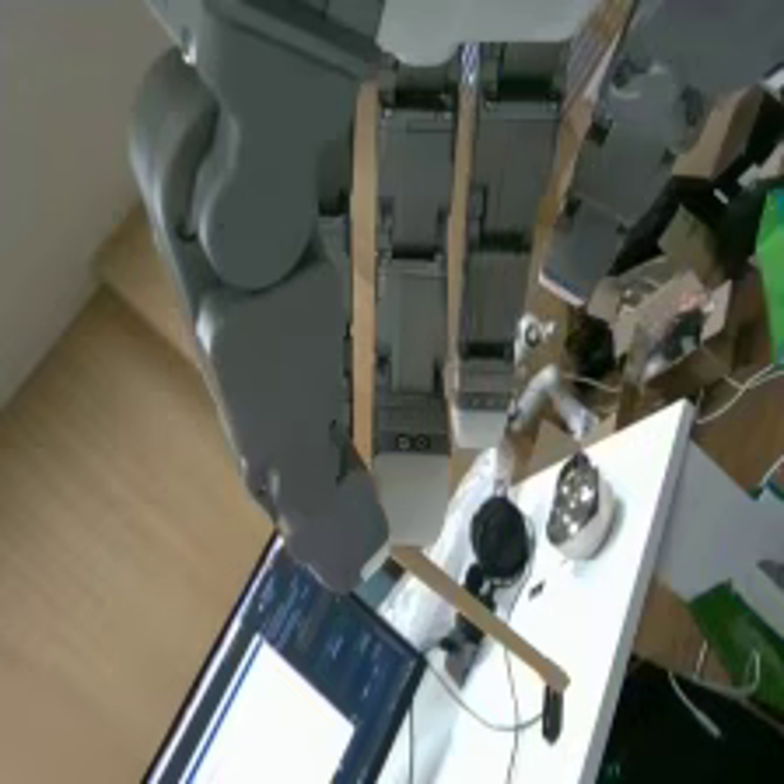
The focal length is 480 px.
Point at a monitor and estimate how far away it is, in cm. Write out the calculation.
Pixel: (302, 680)
Edge pixels: (207, 659), (386, 754)
Size in the image = sqrt((386 - 207)**2 + (754 - 659)**2) = 203 px
Actual size ~ 32.9 cm
Distance from the camera = focal length * actual size / size in the image = 480 * 32.9 / 203 = 77.8 cm
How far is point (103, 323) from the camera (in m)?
2.56
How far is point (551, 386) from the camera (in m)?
2.58
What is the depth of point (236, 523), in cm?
247.9
